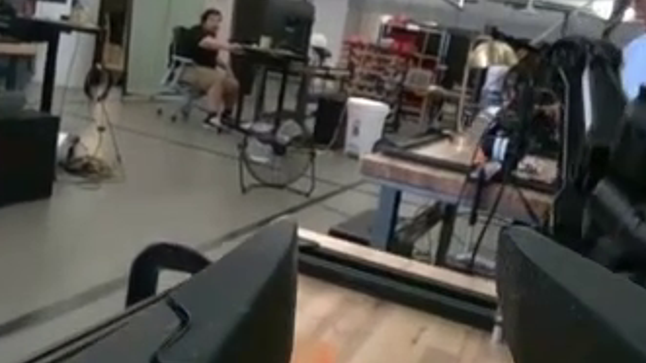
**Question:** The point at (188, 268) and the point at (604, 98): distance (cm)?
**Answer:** 51.5 cm.

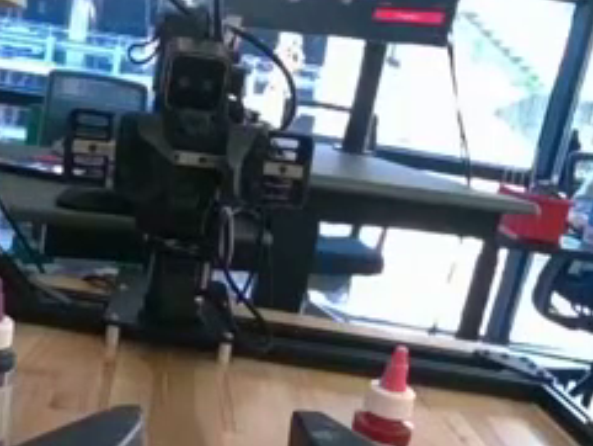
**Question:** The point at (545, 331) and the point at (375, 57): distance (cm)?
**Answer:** 234.1 cm.

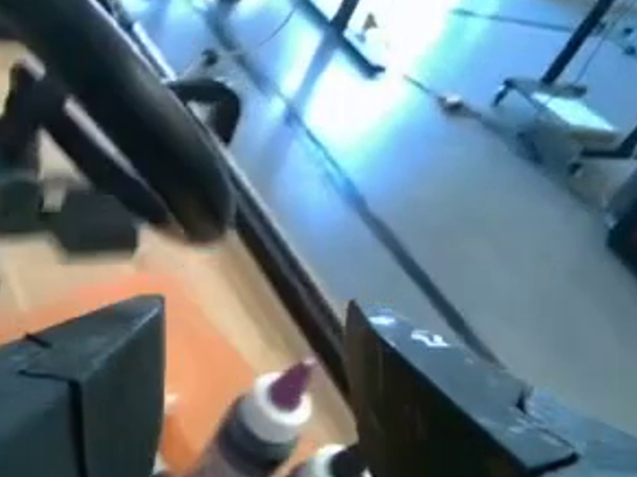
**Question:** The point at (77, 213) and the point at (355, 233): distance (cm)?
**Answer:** 193.0 cm.

